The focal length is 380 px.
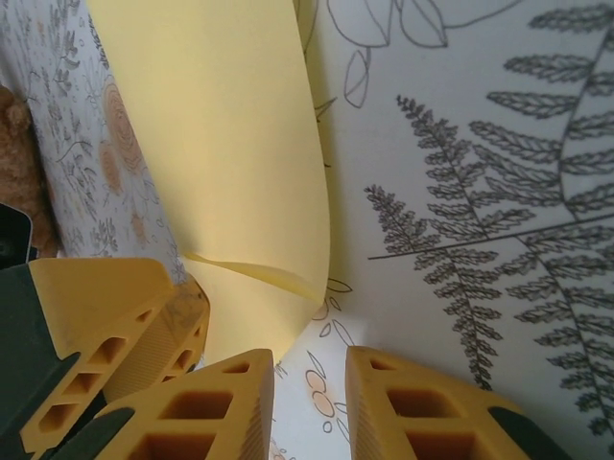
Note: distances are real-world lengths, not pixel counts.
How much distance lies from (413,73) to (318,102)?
0.024m

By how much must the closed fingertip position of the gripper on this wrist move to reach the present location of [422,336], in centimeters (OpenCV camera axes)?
(2.4, -1.1, -1.2)

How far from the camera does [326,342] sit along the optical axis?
0.108 meters

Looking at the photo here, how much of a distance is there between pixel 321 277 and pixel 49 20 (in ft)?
0.718

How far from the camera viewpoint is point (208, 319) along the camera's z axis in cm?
16.2

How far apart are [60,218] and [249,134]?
1.159ft

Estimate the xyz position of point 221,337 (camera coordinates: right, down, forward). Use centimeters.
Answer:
(-3.6, 4.6, 15.8)

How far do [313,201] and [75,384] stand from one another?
0.310 feet

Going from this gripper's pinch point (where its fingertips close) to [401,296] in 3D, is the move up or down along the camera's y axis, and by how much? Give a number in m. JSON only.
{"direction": "up", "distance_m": 0.020}

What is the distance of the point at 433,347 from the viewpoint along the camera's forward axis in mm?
80

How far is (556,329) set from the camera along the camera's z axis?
0.197 feet

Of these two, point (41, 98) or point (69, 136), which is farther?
point (41, 98)

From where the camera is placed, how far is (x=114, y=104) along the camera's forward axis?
6.74 inches

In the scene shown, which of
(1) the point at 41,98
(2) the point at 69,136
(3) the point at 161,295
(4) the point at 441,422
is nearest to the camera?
(4) the point at 441,422

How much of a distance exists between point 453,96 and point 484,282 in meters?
0.032

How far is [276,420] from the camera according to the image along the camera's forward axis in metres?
0.149

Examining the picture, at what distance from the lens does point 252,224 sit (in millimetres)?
112

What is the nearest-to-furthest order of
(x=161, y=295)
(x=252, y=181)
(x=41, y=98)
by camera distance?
(x=252, y=181) < (x=161, y=295) < (x=41, y=98)

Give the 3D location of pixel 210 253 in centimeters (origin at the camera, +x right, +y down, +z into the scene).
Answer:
(-3.5, 0.9, 13.7)

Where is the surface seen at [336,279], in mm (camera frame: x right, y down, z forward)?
(7, 13, 96)

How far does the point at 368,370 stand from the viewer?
7.8cm

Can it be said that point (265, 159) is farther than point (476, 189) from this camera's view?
Yes

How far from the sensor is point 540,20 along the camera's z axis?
0.050 meters

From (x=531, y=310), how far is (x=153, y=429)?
64 millimetres

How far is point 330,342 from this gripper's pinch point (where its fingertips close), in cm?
1.4

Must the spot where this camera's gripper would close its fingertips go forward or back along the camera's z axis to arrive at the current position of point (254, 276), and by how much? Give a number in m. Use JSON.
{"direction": "forward", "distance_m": 0.027}

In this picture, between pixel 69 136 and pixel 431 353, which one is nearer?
pixel 431 353
